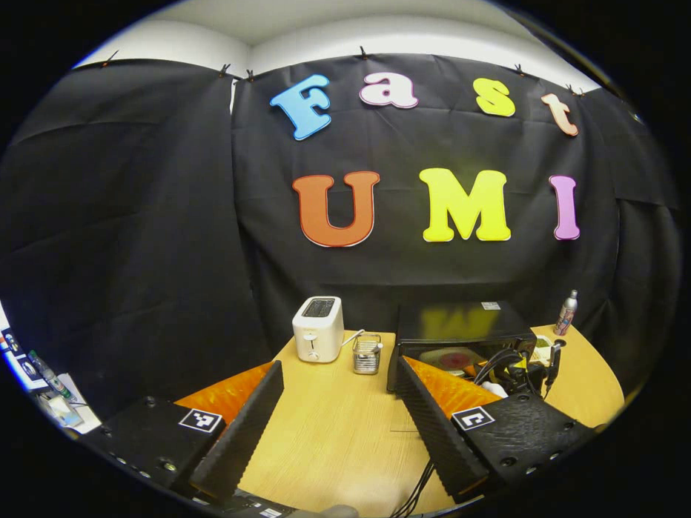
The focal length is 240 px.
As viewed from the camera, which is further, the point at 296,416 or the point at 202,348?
the point at 202,348

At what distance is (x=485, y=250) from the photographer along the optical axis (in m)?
0.699

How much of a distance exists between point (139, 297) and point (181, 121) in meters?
0.654

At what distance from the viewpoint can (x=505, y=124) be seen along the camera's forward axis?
0.605 metres

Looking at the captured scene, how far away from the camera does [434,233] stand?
735 millimetres

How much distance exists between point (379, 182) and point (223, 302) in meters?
0.709

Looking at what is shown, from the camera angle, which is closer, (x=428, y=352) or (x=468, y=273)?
(x=428, y=352)

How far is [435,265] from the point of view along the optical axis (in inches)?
29.10

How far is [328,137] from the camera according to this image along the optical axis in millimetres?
740

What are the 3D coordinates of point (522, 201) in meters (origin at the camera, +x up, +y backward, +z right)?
(0.238, -0.658, 0.638)

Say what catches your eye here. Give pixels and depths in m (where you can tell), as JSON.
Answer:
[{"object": "small wire holder", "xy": [367, 353]}, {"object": "white toaster", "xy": [318, 329], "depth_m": 0.577}, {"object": "electric oven", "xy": [457, 329], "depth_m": 0.441}, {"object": "bottle", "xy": [566, 313]}]

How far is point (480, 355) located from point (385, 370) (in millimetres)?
267

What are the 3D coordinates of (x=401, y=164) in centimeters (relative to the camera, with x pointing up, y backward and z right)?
(35.9, -72.3, 18.8)

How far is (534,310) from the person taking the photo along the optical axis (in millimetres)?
682

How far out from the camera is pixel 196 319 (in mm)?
644

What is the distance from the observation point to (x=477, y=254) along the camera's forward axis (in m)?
0.707

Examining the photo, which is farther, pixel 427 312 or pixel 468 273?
pixel 468 273

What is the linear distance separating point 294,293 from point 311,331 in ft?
1.019
